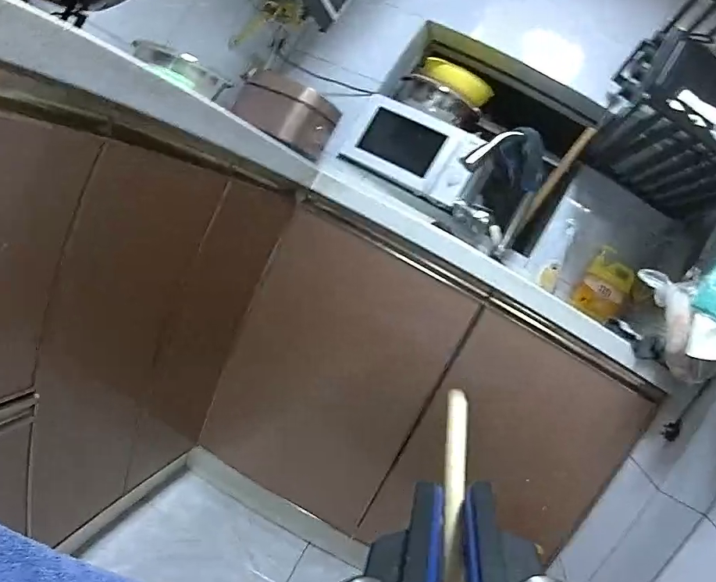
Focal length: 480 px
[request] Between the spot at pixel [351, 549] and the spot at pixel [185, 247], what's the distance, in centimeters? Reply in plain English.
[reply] Taking depth into account, the spot at pixel [351, 549] and the spot at pixel [185, 247] are 79.3 centimeters apart.
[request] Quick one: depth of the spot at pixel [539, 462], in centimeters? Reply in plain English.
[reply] The range from the camera to the spot at pixel [539, 462] is 91.4 centimeters.
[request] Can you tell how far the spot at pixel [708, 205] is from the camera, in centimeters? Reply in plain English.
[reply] The spot at pixel [708, 205] sits 102.3 centimeters from the camera.
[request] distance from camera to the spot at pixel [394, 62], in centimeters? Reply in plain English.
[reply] The estimated depth of the spot at pixel [394, 62] from the camera is 150.6 centimeters.
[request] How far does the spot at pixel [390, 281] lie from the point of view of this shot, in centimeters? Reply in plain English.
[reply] Relative to the camera, the spot at pixel [390, 281] sits at a depth of 97.4 centimeters.
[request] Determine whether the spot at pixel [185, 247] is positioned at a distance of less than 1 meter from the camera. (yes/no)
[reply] Yes.
